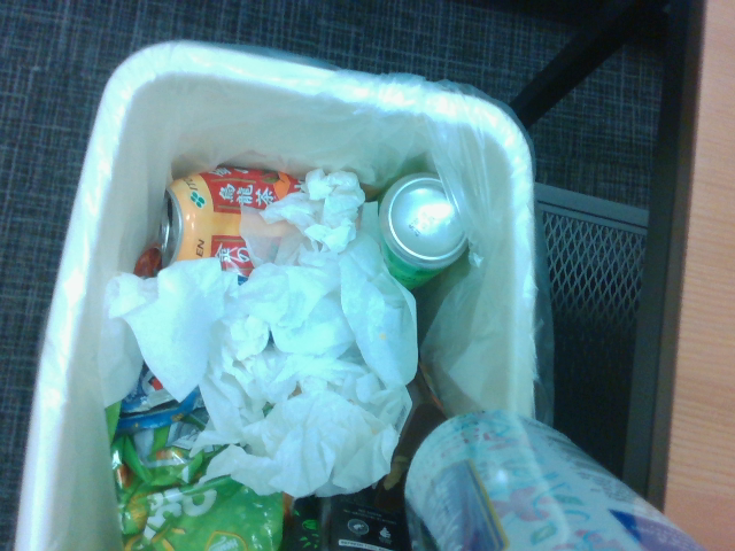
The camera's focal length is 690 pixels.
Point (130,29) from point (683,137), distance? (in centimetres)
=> Going straight from point (130,29) to point (683,137) covers 51.8 centimetres.
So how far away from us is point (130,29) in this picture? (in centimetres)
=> The camera is separated from point (130,29) by 64.1 centimetres.
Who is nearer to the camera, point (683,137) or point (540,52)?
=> Point (683,137) and point (540,52) differ in depth, and the closer of them is point (683,137).
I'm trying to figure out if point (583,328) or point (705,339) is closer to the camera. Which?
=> Between point (583,328) and point (705,339), the lens is nearest to point (705,339).
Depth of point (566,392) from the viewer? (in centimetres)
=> The distance from the camera to point (566,392) comes out to 67.3 centimetres.
